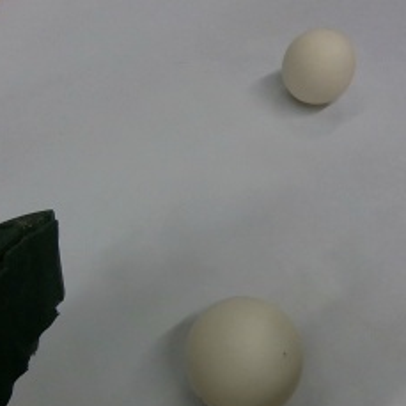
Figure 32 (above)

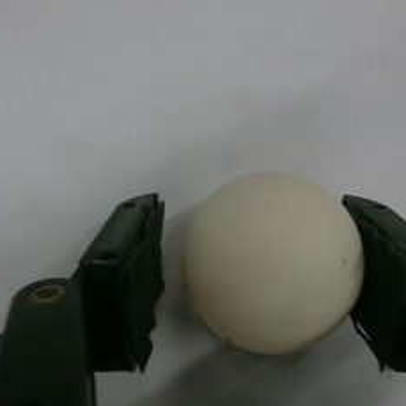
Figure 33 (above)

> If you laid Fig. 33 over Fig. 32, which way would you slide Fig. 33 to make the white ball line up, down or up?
Up.
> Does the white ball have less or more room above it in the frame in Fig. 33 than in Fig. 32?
More.
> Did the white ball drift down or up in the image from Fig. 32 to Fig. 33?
Down.
